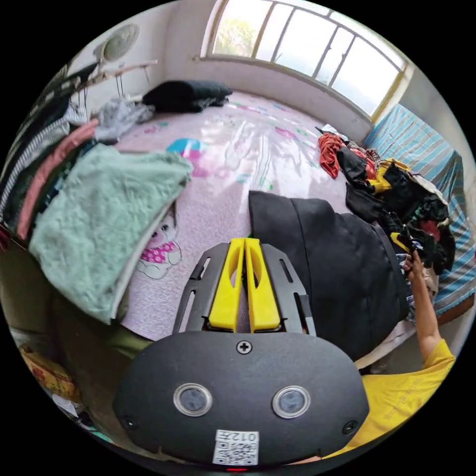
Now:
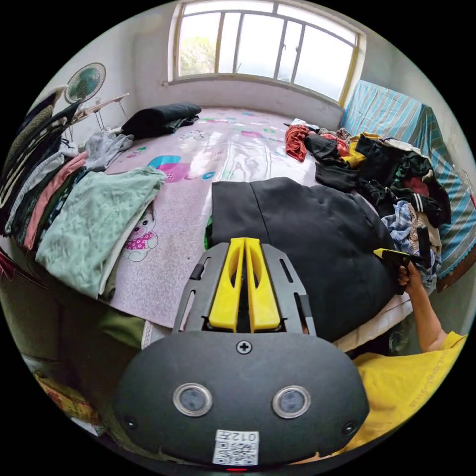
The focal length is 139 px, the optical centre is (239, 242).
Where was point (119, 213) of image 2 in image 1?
[134, 216]
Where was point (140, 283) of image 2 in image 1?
[159, 306]
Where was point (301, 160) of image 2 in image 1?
[334, 177]
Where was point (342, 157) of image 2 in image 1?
[368, 180]
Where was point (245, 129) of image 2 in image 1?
[278, 125]
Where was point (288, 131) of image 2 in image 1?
[324, 140]
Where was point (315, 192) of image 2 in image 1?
[346, 221]
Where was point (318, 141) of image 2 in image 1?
[351, 158]
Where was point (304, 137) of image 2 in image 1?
[338, 150]
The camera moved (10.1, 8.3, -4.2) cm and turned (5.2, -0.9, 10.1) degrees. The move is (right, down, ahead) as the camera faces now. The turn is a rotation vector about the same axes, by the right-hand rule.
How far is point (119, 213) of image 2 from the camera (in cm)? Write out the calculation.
In image 1: (134, 216)
Lens distortion: too large to triangulate
Depth ≈ 28.7 cm
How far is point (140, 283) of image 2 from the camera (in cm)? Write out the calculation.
In image 1: (159, 306)
Lens distortion: too large to triangulate
Depth ≈ 27.4 cm
